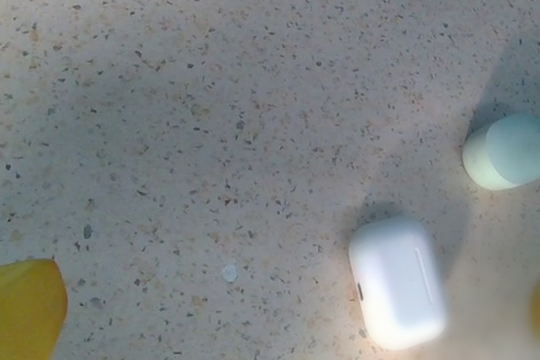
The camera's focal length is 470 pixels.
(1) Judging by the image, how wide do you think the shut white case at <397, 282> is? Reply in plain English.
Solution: 4.2 cm or so.
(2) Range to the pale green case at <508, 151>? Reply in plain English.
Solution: It's 27.0 cm away.
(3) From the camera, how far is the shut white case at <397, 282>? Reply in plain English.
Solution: The camera is 21.9 cm from the shut white case at <397, 282>.
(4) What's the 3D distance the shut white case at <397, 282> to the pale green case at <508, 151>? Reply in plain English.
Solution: approx 10.8 cm
